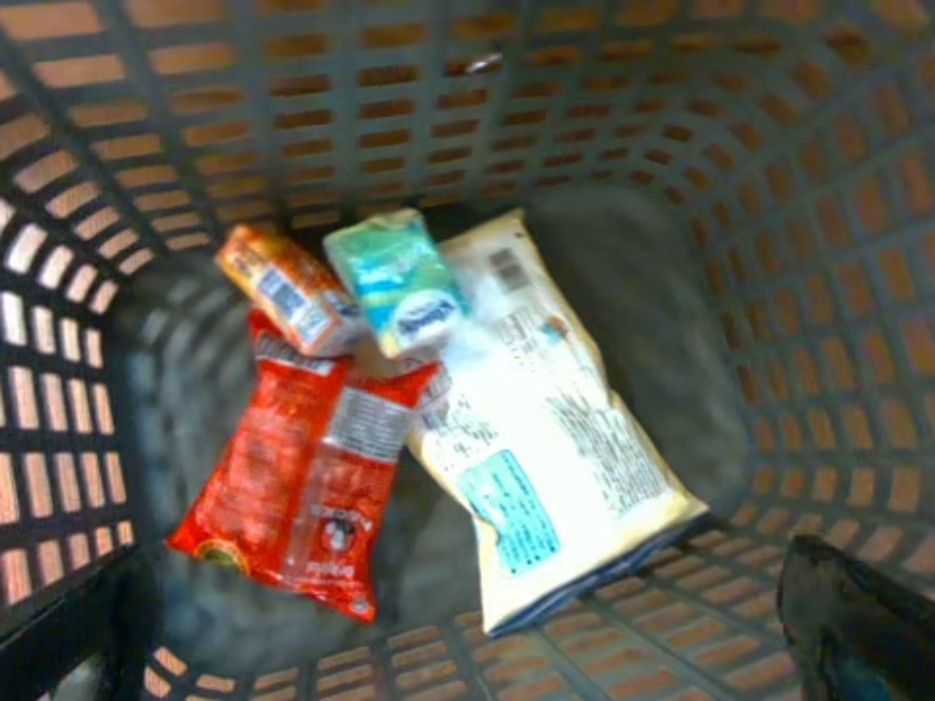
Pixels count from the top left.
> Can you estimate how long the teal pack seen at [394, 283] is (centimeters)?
7.3
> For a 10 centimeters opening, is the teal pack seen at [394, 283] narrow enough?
yes
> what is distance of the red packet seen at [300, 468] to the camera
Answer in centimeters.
31.0
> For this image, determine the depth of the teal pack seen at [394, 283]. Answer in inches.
12.8
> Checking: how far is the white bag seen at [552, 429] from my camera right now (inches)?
13.3
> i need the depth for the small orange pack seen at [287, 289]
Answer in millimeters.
312
